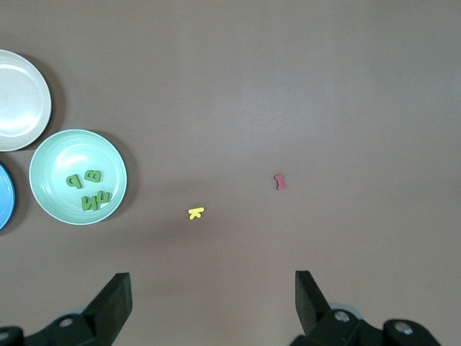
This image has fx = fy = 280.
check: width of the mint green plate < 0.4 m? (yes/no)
Yes.
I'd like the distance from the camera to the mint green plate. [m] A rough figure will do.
0.58 m.
